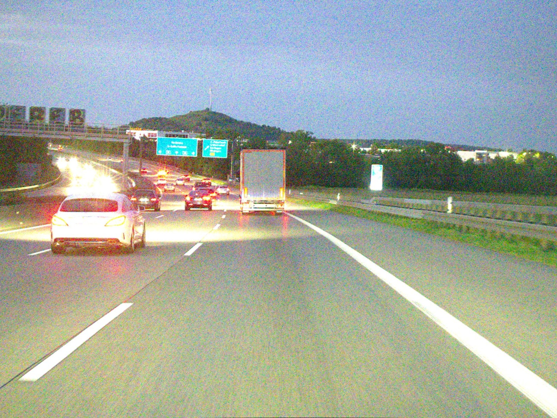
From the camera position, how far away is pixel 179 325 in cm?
1327

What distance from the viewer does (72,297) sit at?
16349 millimetres

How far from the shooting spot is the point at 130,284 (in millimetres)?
18593

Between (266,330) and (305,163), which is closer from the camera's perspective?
(266,330)

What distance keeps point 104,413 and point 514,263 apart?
1702cm

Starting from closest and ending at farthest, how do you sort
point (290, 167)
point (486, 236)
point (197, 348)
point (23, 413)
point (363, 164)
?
point (23, 413)
point (197, 348)
point (486, 236)
point (290, 167)
point (363, 164)

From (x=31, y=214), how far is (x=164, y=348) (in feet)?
122

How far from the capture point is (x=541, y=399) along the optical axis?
867 centimetres

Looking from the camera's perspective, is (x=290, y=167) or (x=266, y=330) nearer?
(x=266, y=330)

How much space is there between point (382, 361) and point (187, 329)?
3.02m

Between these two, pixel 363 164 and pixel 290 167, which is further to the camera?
pixel 363 164

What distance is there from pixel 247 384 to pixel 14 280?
35.2 feet

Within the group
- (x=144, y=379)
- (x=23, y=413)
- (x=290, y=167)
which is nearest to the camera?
(x=23, y=413)

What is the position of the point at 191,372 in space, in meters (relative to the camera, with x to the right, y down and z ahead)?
(-0.72, 1.35, 9.94)

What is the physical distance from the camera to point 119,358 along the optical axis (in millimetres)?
10630

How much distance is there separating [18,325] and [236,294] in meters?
4.65

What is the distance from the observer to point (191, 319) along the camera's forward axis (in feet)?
45.3

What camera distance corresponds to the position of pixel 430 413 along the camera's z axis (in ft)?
27.0

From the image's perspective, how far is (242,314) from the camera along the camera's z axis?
14409 millimetres

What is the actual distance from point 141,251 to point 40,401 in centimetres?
1917

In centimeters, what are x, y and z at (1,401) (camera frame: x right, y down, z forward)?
(-198, 136, 854)

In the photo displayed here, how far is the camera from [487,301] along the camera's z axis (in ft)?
53.2

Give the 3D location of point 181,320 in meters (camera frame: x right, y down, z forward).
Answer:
(-1.12, 1.28, 13.82)
